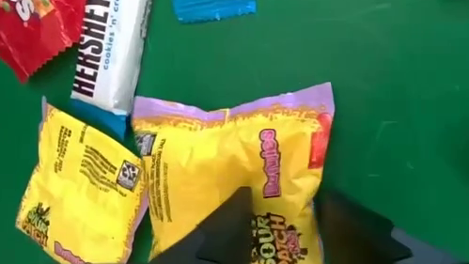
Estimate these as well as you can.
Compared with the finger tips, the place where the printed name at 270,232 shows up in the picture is lower.
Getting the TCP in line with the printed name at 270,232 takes 0.8 cm left and 0.6 cm down.
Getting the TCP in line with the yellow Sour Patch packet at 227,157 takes 2.1 cm left and 1.8 cm up.
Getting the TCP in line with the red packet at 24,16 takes 12.1 cm left and 6.4 cm up.
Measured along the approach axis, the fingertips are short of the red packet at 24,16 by 5.8 cm.
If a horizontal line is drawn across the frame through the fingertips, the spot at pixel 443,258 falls below it.
